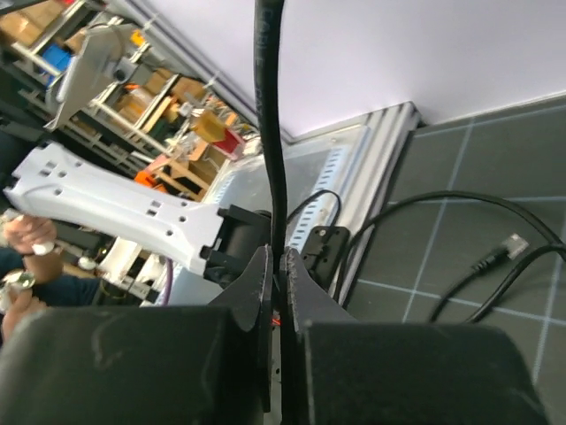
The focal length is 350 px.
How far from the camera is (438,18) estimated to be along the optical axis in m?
0.377

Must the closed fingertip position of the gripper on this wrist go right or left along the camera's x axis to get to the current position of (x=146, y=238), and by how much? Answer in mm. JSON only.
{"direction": "left", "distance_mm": 134}

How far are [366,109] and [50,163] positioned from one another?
17.33 inches

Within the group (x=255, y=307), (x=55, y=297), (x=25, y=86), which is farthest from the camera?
(x=25, y=86)

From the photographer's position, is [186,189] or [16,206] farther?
[186,189]

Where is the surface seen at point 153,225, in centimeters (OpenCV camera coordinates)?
(-12.7, 1.3, 33.6)

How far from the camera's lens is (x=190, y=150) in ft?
10.162

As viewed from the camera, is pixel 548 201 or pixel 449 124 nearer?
pixel 548 201

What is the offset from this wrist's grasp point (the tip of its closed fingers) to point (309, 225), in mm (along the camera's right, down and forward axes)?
(39, 1, 355)

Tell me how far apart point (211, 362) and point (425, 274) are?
337mm

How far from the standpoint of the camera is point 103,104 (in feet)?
10.579

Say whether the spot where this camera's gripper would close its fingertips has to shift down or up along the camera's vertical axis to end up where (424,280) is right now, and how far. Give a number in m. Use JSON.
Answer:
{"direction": "down", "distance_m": 0.047}

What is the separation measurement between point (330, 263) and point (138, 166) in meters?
3.836

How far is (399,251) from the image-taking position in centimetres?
37.2

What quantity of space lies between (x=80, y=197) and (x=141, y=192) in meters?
0.055

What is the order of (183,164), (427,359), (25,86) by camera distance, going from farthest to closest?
(25,86) → (183,164) → (427,359)

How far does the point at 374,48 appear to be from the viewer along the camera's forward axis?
0.450 meters

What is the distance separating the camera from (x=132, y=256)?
2.993ft

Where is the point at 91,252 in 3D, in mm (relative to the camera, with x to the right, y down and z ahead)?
(-542, 114, 966)

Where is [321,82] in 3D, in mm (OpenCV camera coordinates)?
(59, -206, 551)

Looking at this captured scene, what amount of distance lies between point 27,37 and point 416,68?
11.733ft

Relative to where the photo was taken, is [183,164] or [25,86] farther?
[25,86]

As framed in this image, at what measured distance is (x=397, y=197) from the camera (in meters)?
0.417

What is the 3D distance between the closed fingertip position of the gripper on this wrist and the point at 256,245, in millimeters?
204

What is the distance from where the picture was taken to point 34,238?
0.649m

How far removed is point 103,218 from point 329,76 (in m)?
0.380

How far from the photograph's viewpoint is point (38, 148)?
33.6 centimetres
